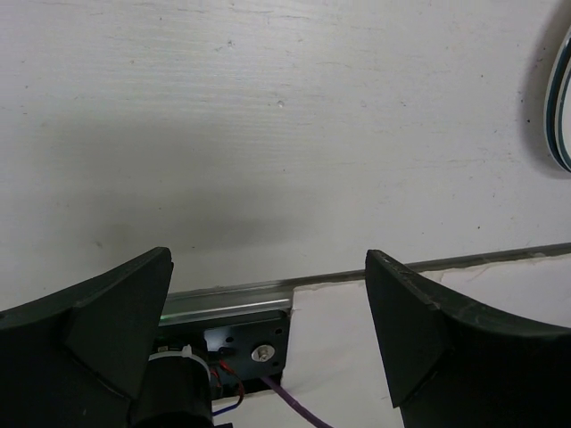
(1) Give the 3D distance separating the spot at (x=420, y=361) and the spot at (x=526, y=237). Report lengths in centimeters. Leave out the unit.
Solution: 31.1
(2) What's the camera's distance to the spot at (x=128, y=350) in centimeters? Leave out the unit.
Solution: 11.0
(3) How far into the scene is the spot at (x=420, y=361), counting from the camera in centimeters? Leave out the unit.
Solution: 9.0
